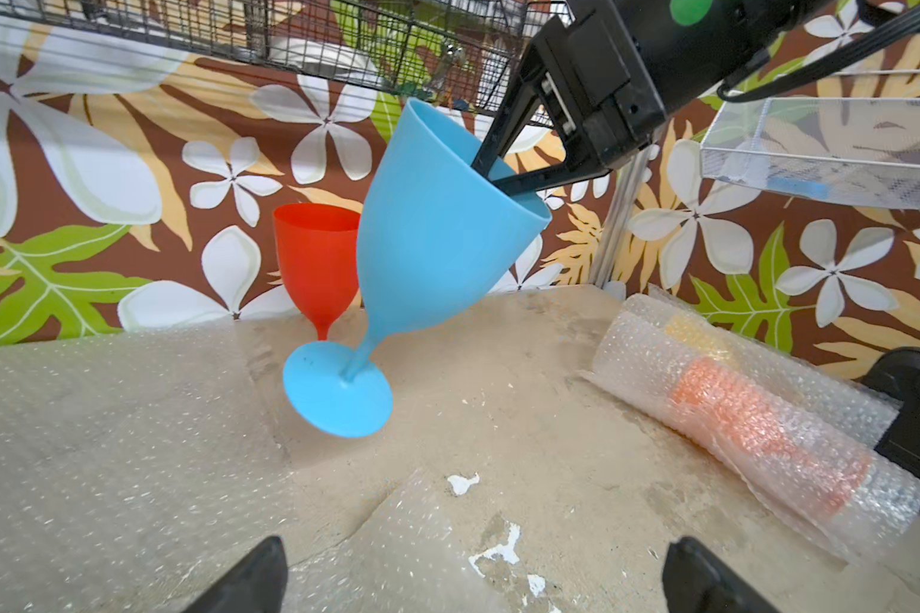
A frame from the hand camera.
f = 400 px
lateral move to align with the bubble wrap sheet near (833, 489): 324 millimeters to the right
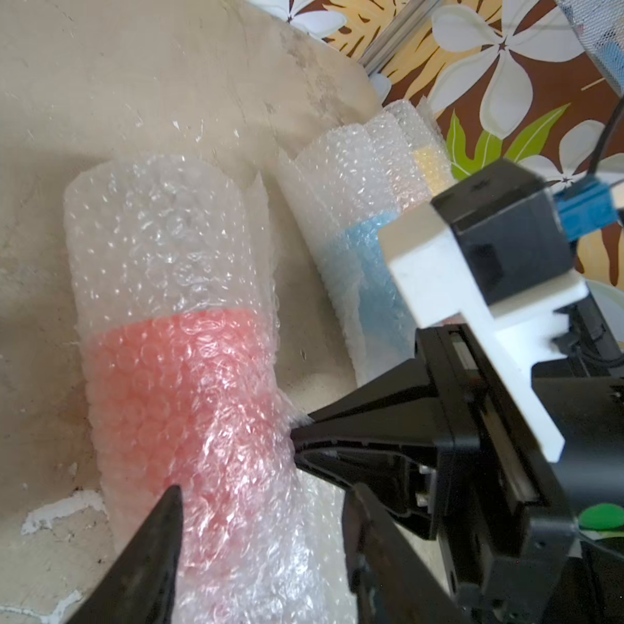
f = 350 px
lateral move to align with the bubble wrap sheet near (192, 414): 31 millimeters to the left
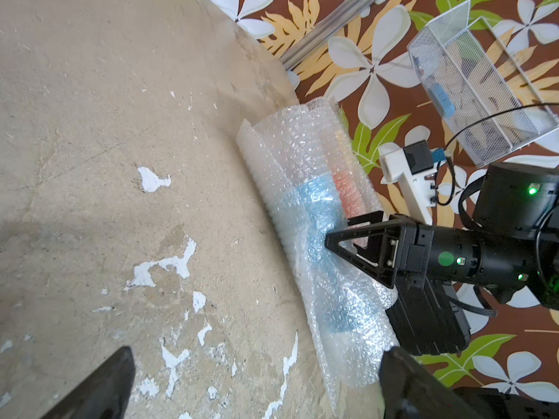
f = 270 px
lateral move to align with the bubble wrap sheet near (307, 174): 56 millimeters to the right
